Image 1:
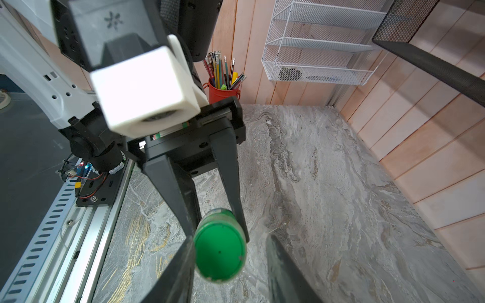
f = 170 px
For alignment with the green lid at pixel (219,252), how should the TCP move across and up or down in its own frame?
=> 0.3 inches to the left, 0.1 inches down
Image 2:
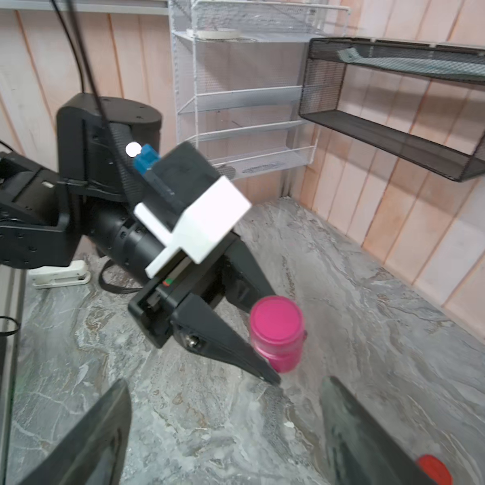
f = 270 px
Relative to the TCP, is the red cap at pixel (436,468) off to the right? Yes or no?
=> yes
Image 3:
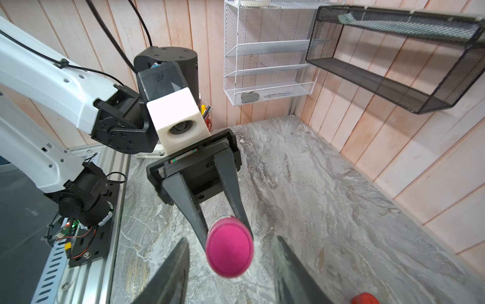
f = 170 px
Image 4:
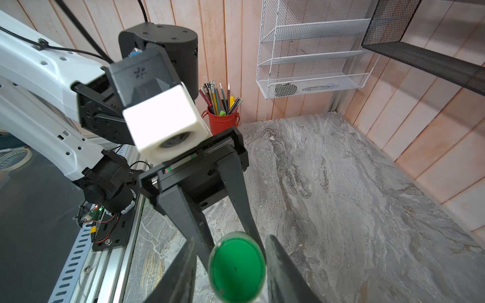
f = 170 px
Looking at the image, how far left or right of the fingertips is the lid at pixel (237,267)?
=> 0.1 inches to the right
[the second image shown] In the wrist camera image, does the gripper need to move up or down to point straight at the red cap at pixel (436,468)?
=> down
